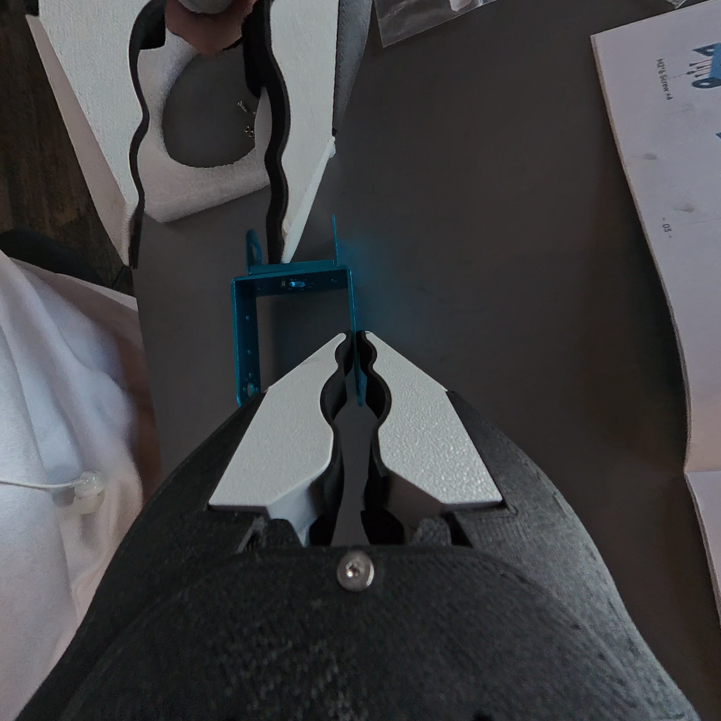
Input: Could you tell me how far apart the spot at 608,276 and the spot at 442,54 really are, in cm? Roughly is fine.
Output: I'd say 14 centimetres.
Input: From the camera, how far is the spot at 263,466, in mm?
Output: Its depth is about 72 millimetres.
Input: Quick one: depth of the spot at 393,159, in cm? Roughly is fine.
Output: It's about 16 centimetres away.
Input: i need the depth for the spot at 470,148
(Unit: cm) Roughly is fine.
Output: Approximately 15 centimetres.
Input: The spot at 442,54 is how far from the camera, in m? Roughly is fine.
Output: The spot at 442,54 sits about 0.16 metres away.
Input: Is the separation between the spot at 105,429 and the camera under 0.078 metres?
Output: No
